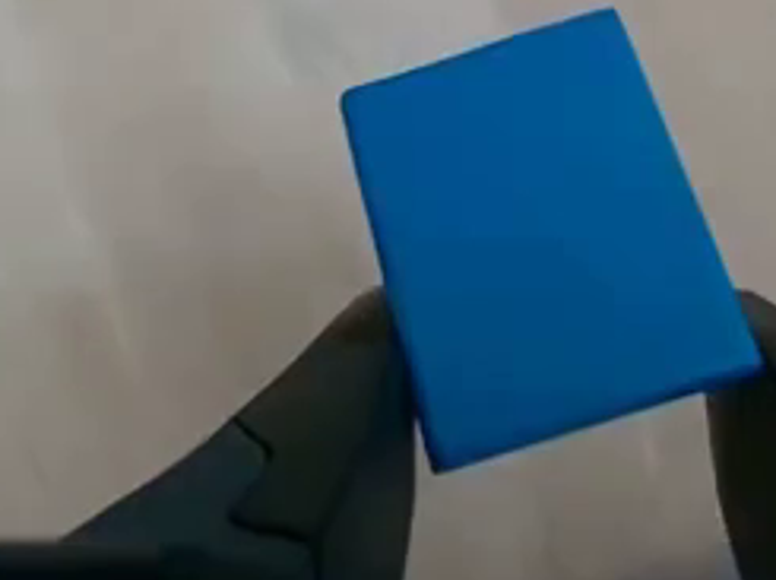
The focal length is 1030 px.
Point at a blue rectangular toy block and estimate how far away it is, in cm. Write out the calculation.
Position in the image: (546, 232)
Edges: (480, 49), (599, 423)
Size in pixels = √((599 − 480)² + (423 − 49)²) = 392 px
Physical size ≈ 3.6 cm
Depth = focal length × physical size / size in pixels = 1030 × 3.6 / 392 = 9.5 cm
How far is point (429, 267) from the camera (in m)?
0.090
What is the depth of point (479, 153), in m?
0.093
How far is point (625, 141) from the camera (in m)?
0.093
